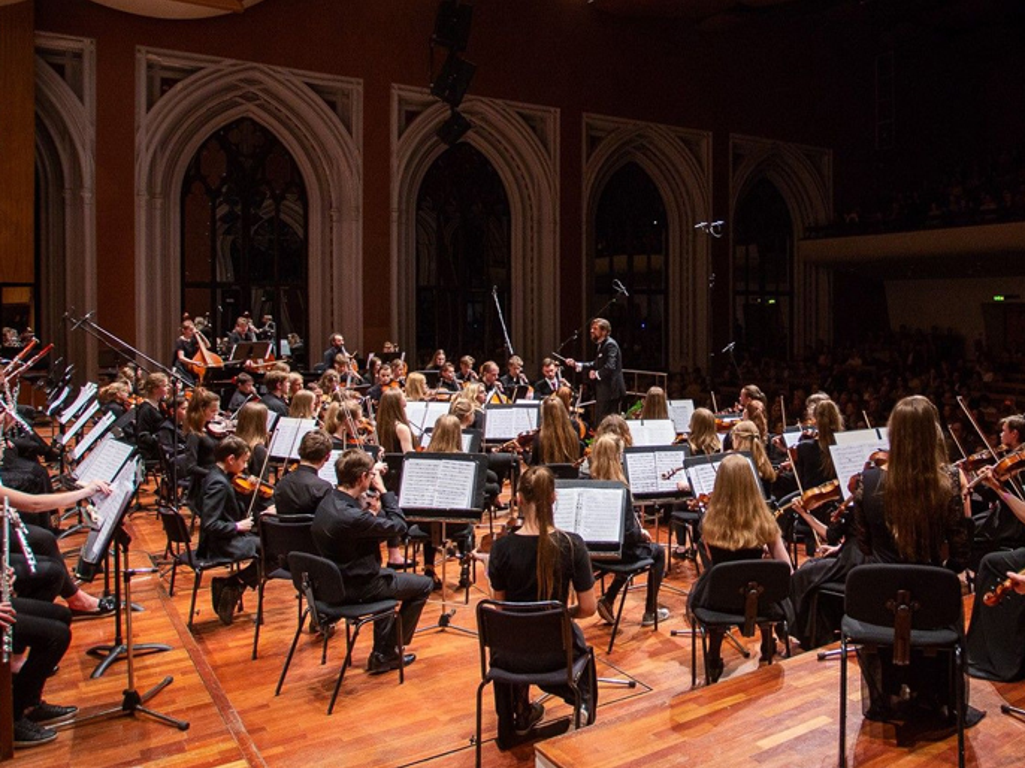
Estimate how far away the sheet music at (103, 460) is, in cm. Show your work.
Endpoints: (116, 438), (81, 486)
Actual span ≈ 32.6 cm
Apparent span = sqrt((116 - 81)^2 + (486 - 438)^2) = 59 px
Focal length ≈ 930 px
Distance = focal length * actual span / apparent span = 930 * 32.6 / 59 = 513.9 cm
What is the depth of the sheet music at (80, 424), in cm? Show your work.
Endpoints: (98, 402), (61, 442)
Actual span ≈ 43.4 cm
Apparent span = sqrt((98 - 61)^2 + (442 - 402)^2) = 54 px
Distance = focal length * actual span / apparent span = 930 * 43.4 / 54 = 747.4 cm
